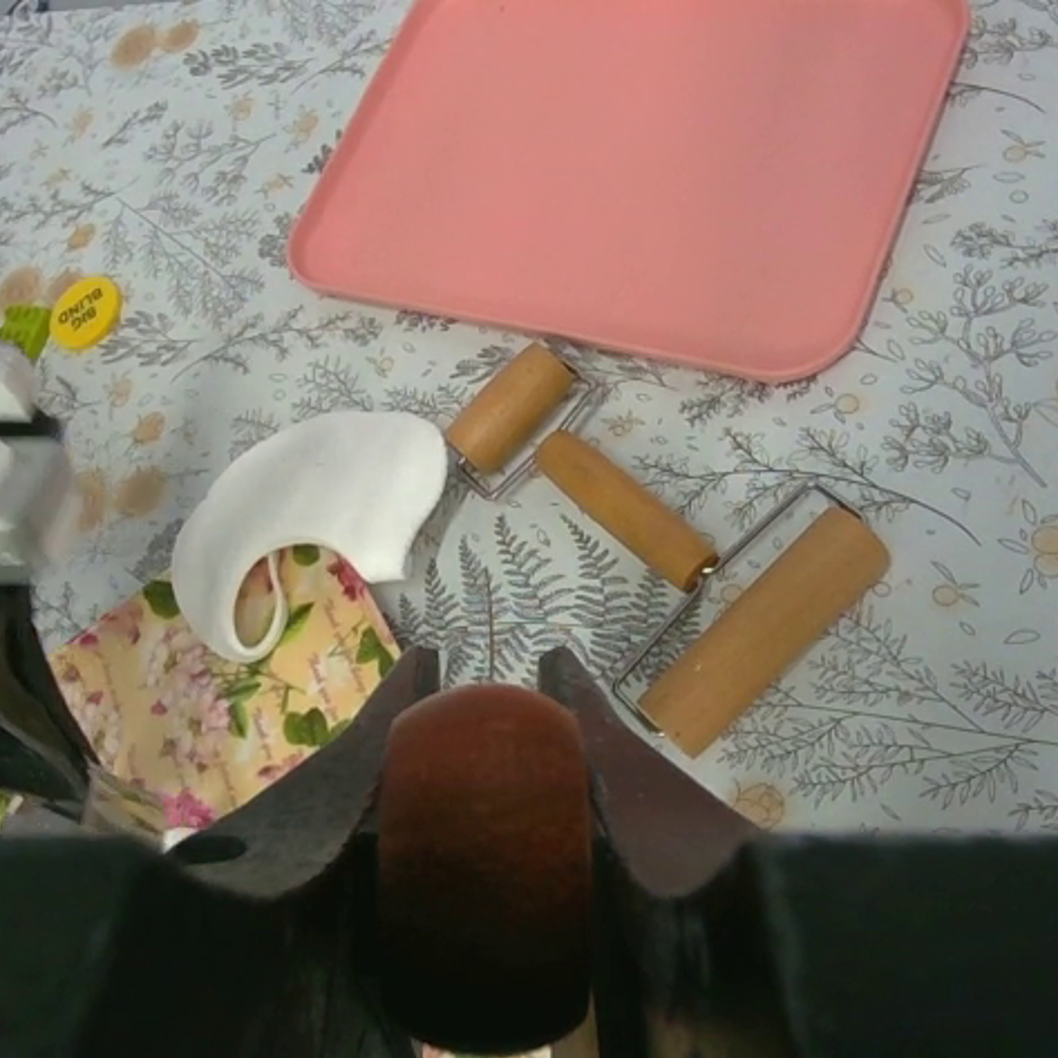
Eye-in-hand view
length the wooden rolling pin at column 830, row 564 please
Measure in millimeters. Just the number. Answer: 105
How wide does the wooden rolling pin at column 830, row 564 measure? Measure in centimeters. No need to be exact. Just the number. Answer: 3
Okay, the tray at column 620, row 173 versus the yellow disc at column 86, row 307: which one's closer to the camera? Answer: tray
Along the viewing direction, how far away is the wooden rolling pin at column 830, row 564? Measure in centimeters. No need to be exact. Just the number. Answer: 35
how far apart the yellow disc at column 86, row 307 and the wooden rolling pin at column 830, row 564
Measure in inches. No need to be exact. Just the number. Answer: 18
